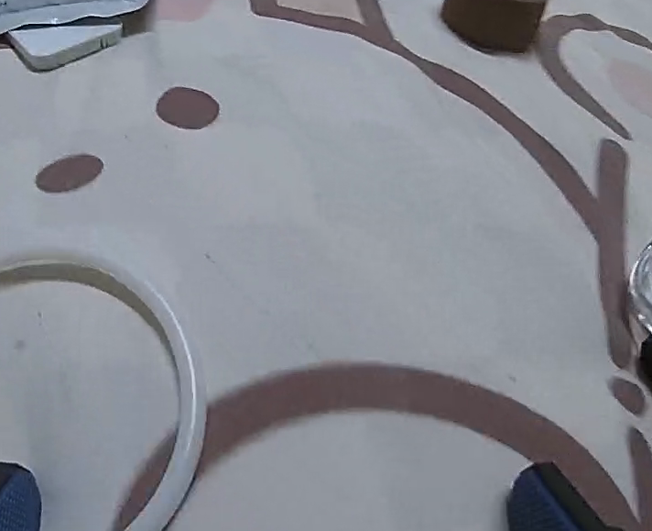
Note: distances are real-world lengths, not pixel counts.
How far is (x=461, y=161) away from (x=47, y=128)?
12.7 centimetres

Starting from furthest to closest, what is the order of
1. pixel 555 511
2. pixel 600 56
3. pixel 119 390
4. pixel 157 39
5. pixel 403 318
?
pixel 600 56, pixel 157 39, pixel 403 318, pixel 119 390, pixel 555 511

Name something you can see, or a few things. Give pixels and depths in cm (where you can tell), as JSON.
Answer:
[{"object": "brown tape roll", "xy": [494, 2], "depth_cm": 19.9}, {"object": "large white ring", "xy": [182, 355]}, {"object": "white card", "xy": [72, 43], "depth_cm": 17.7}]

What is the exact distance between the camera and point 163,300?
0.12m

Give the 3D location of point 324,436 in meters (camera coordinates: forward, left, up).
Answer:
(0.113, 0.000, -0.035)

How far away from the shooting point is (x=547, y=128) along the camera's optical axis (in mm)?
184

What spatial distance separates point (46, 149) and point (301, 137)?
0.250 ft

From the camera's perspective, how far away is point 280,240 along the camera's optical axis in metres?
0.14

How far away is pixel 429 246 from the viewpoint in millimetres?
147

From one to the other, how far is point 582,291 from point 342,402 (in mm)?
78

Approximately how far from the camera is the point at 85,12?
0.19 meters

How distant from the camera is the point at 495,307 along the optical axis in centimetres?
13.9

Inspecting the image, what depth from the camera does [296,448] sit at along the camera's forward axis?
4.35 inches

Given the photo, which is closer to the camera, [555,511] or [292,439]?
[555,511]

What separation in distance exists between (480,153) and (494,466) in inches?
3.86

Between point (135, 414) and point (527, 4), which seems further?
point (527, 4)

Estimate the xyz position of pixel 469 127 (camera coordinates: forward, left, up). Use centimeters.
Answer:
(17.8, -4.8, 4.5)

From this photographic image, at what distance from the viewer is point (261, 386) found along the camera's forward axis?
118mm
